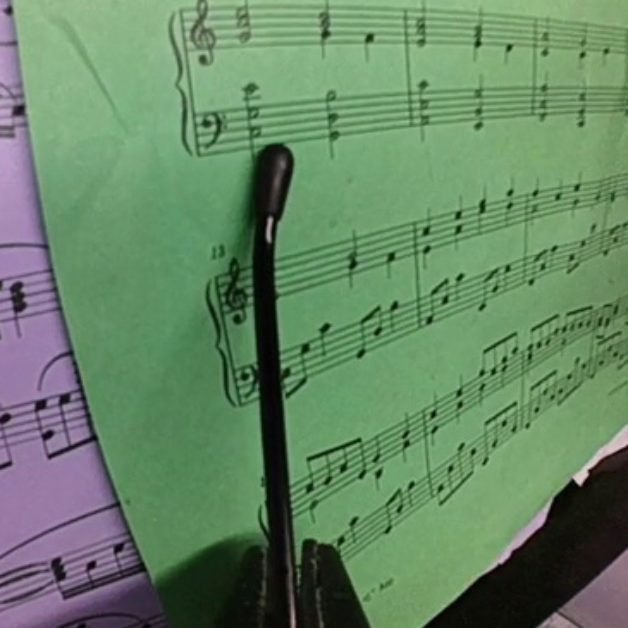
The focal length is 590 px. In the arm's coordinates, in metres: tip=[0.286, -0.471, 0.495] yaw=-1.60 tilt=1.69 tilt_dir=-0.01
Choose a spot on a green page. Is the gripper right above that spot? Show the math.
Green page: at (510, 116)
Spot straight below the gripper: (291, 569)
Error right in the picture ~ 0.044 m
Error up in the picture ~ 0.060 m
Picture right, in the arm's axes = (cos(yaw), sin(yaw)) = (cos(-1.60), sin(-1.60)) = (-0.029, -1.000)
Picture up, in the arm's axes = (-sin(yaw), cos(yaw)) = (1.000, -0.029)
Move = error right * picture right + error up * picture up = 0.044 * (-0.029, -1.000) + 0.060 * (1.000, -0.029) = (0.059, -0.046) m
New position = tip + move = (0.286, -0.471) + (0.059, -0.046) = (0.345, -0.517) m
Distance to move = sqrt(0.059**2 + (-0.046)**2) = 0.075 m
Lined up (within 0.02 m)? 0.075 >= 0.02, so no
